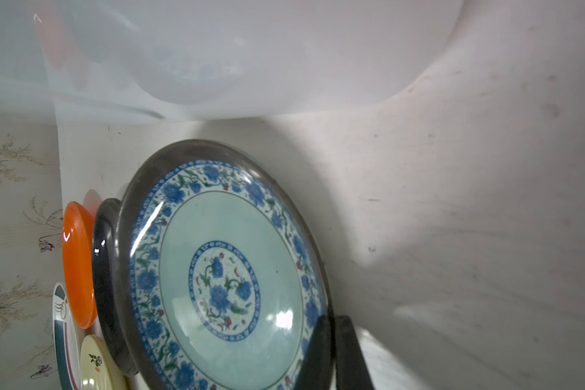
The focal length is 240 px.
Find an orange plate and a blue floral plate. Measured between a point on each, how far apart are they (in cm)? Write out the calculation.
Orange plate: pixel (73, 239), depth ≈ 33.1 cm
Blue floral plate: pixel (219, 281), depth ≈ 13.4 cm
Difference in the image plane ≈ 29.0 cm
Depth difference = 33.1 - 13.4 = 19.7 cm
Straight-line distance = √(difference in the image plane² + depth difference²) = √(29.0² + 19.7²) = 35.1 cm
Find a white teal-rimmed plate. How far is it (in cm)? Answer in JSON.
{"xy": [68, 335], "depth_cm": 41.1}
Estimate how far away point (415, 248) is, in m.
0.088
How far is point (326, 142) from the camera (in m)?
0.103
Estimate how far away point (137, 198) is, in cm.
14.4
